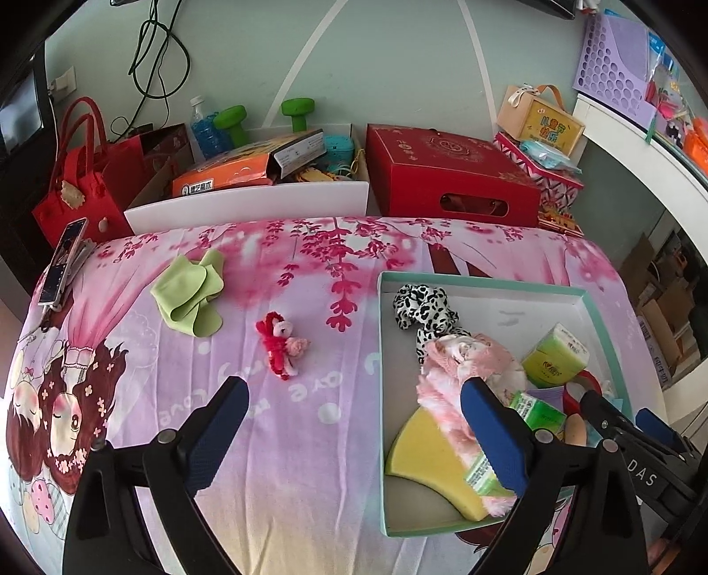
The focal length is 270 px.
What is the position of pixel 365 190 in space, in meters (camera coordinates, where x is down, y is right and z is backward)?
(-0.157, 0.017, -0.353)

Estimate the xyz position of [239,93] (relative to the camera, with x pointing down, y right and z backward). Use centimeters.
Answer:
(-46.5, -25.1, -42.7)

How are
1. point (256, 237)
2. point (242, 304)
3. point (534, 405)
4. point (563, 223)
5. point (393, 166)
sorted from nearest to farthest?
1. point (534, 405)
2. point (242, 304)
3. point (256, 237)
4. point (393, 166)
5. point (563, 223)

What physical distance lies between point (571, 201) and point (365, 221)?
571mm

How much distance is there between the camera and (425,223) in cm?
35.4

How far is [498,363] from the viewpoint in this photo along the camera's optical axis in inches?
5.50

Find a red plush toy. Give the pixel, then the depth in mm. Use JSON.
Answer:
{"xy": [281, 343], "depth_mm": 219}

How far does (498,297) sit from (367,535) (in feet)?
0.88

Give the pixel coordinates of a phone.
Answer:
(61, 260)

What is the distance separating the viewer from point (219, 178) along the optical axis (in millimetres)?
338

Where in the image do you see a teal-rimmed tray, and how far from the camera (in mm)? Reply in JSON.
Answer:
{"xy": [486, 283], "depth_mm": 267}

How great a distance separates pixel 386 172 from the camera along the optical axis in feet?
1.33

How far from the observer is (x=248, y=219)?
14.07 inches

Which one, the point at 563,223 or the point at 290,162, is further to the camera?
the point at 563,223

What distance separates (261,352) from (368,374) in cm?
9.7

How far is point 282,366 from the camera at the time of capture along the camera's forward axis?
21.0cm

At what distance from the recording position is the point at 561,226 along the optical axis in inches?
18.25

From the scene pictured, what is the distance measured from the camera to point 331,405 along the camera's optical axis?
208 millimetres

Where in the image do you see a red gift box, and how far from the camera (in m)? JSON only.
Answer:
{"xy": [446, 177], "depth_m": 0.395}

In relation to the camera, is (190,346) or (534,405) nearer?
(534,405)

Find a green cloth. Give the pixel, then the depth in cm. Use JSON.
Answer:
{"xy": [188, 294], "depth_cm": 24.0}

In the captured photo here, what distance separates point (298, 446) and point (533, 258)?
1.234 ft

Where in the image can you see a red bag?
(79, 177)
